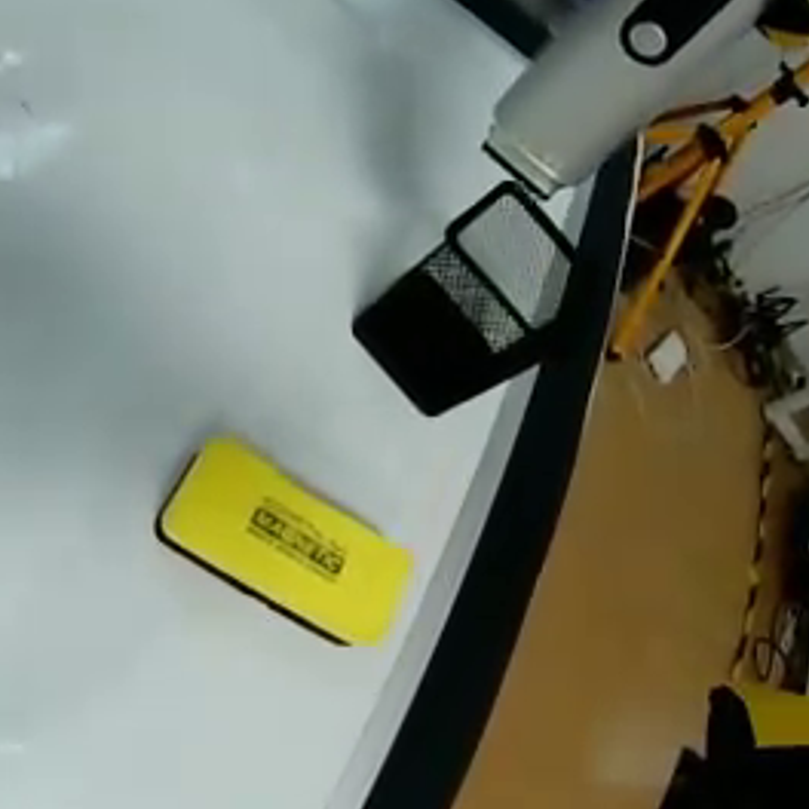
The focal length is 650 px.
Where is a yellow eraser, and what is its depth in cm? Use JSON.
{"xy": [237, 516], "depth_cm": 26.6}
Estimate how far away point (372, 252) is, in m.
0.381
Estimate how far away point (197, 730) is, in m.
0.248
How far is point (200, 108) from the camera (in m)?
0.357
